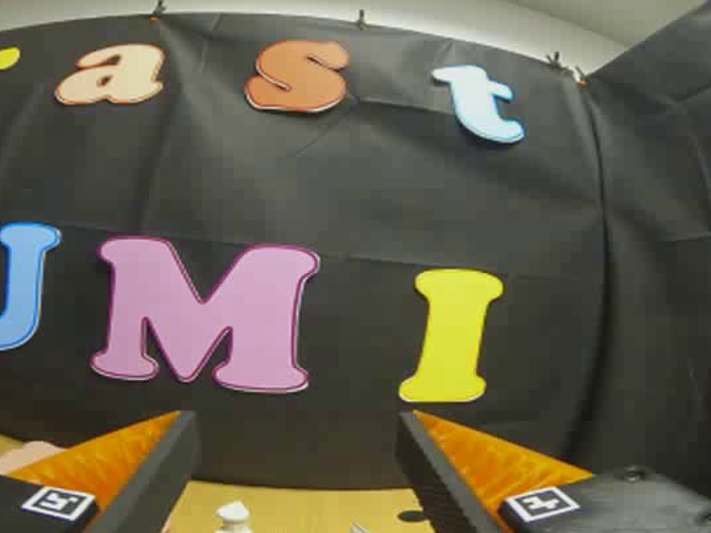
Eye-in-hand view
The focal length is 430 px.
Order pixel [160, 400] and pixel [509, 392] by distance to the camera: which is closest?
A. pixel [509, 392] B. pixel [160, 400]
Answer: B. pixel [160, 400]
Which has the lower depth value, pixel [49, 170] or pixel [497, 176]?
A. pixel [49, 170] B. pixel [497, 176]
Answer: A. pixel [49, 170]
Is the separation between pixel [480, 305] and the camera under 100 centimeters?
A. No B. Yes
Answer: B. Yes
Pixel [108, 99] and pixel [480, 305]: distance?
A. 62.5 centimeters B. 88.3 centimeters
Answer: B. 88.3 centimeters
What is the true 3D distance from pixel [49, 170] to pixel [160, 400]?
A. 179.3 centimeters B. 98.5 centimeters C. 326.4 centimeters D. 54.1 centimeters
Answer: D. 54.1 centimeters
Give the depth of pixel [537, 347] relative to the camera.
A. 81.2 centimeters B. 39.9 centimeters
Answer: A. 81.2 centimeters
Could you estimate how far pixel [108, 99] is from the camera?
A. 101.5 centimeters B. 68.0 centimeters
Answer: B. 68.0 centimeters
